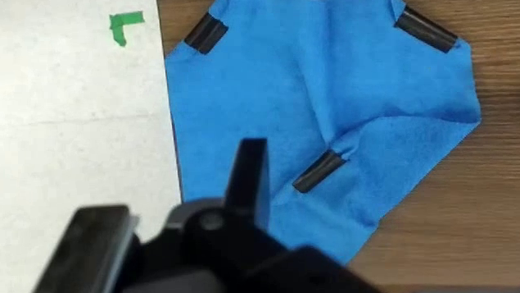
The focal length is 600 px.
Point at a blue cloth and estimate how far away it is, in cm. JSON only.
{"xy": [316, 78], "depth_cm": 48.1}
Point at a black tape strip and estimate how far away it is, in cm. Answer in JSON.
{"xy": [414, 23], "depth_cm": 46.2}
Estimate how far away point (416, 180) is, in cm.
49.4
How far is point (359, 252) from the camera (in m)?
0.529
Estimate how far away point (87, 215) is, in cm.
11.3
